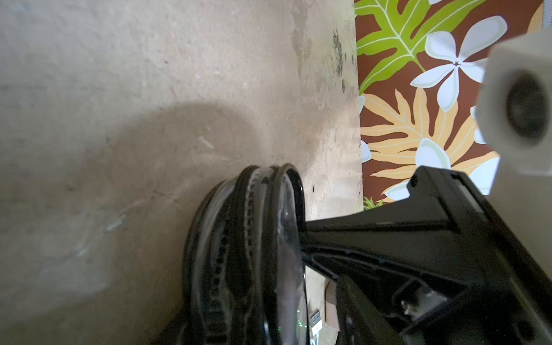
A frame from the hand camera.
The spot at (491, 111) appears at a camera distance of 68 millimeters.
From the camera's viewpoint, the closer of the spot at (461, 197) and the spot at (76, 137) is the spot at (76, 137).
Measured in 3D, the distance from the spot at (144, 332) to the spot at (461, 197) is 156 millimeters.
Looking through the camera, the spot at (144, 332) is about 72 millimeters away.
The scene depth at the spot at (135, 325) is 70 millimeters.
The spot at (428, 119) is at a depth of 446 millimeters.
